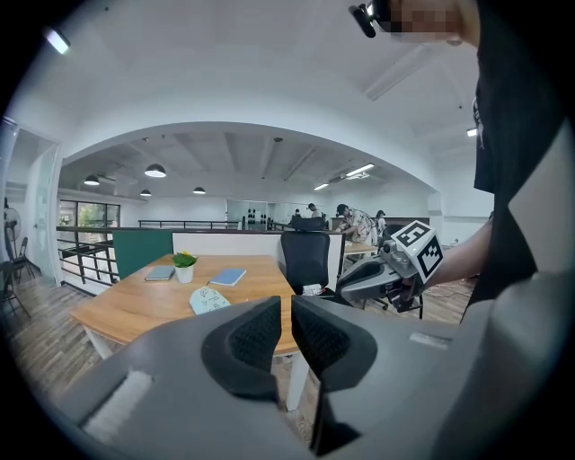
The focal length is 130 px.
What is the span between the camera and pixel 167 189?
421.2cm

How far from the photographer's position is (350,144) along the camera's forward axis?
63.89 inches

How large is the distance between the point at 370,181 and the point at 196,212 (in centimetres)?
690.0

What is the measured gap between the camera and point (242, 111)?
1.223 m

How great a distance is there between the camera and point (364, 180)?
469.0 centimetres

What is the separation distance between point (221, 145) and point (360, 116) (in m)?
3.563

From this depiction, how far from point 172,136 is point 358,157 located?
430.8 cm

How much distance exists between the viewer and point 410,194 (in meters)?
3.329

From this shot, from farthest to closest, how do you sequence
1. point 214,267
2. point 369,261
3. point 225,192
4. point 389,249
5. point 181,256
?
point 225,192 > point 214,267 > point 181,256 > point 369,261 > point 389,249

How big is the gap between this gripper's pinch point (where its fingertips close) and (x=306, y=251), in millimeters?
1218

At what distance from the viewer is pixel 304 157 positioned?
3.979 metres

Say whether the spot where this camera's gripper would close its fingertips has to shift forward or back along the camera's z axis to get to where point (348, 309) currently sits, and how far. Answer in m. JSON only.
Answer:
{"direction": "back", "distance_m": 0.040}

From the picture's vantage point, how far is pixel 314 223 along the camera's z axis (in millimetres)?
1336

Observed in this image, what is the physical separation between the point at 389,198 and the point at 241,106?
4.972 m

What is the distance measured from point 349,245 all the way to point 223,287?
6.673 ft

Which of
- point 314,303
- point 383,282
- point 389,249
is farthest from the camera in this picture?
point 389,249

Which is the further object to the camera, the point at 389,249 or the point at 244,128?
the point at 244,128

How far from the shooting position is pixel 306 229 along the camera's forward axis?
132.3 cm

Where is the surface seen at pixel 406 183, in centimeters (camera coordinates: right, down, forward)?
(384.5, -139.0, 341.5)

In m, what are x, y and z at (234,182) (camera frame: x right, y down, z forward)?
(-2.058, -1.712, 4.925)

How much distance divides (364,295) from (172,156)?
213.85 inches

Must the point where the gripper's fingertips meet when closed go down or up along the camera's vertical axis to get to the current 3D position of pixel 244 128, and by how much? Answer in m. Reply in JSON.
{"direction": "up", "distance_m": 1.208}

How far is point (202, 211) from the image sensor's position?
4.770m

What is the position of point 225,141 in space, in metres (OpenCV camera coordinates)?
(-1.663, -2.328, 3.148)

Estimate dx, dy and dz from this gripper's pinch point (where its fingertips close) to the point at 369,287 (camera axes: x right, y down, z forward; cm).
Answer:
(12.6, 4.6, 7.9)

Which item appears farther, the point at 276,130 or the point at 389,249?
the point at 276,130

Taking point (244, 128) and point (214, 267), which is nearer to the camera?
point (214, 267)
